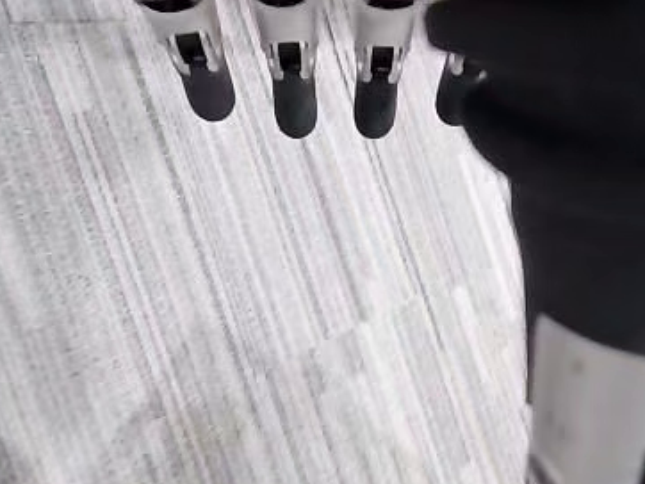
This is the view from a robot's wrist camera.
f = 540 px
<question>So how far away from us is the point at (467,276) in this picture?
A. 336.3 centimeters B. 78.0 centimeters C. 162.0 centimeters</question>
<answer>B. 78.0 centimeters</answer>
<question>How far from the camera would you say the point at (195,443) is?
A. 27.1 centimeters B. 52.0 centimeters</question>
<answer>B. 52.0 centimeters</answer>
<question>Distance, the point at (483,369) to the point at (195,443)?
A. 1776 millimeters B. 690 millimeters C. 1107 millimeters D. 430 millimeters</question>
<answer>D. 430 millimeters</answer>
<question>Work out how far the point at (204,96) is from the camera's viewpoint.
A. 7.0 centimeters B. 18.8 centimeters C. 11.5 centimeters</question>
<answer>B. 18.8 centimeters</answer>
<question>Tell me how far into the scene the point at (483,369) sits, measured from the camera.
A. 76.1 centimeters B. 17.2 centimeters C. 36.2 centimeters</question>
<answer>A. 76.1 centimeters</answer>
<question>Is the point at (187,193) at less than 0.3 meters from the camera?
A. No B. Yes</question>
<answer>A. No</answer>
